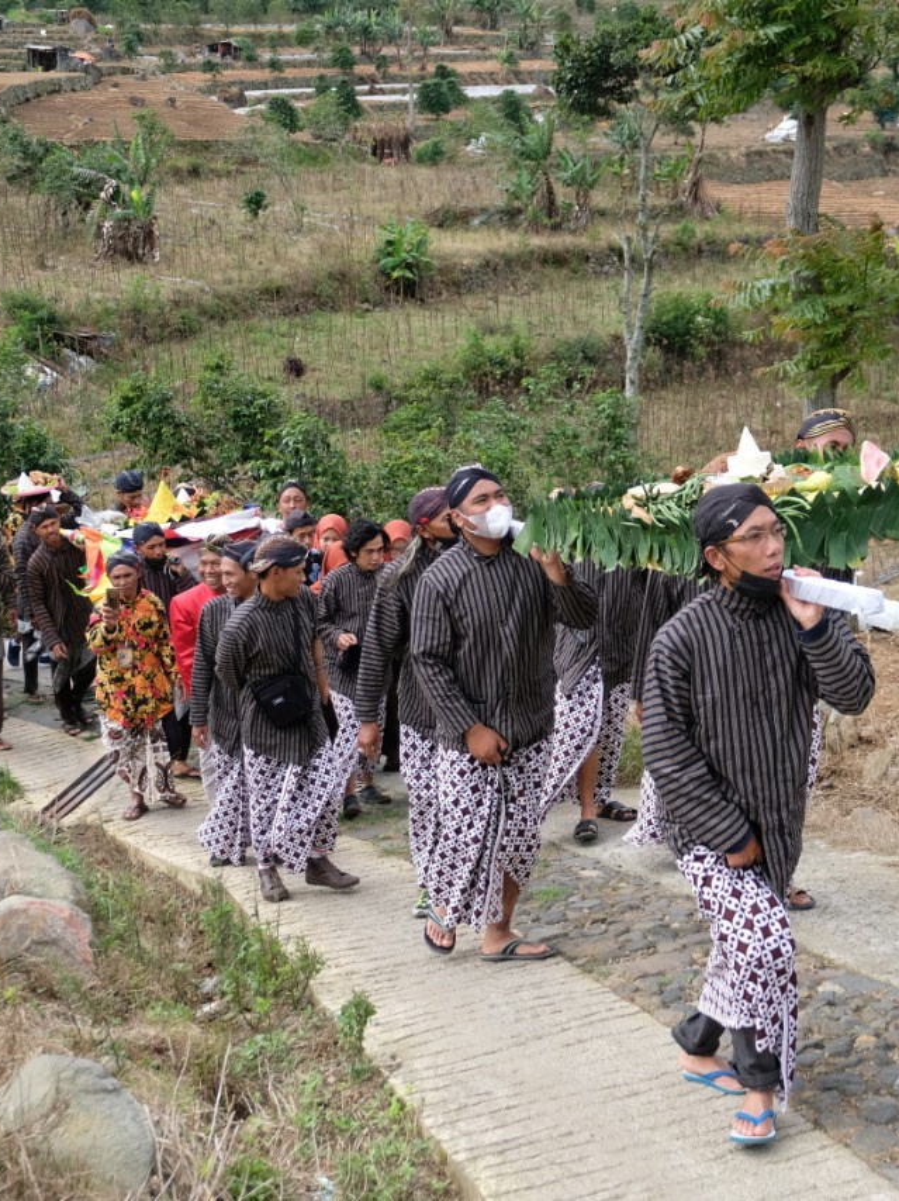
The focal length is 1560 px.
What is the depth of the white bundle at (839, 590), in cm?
403.1
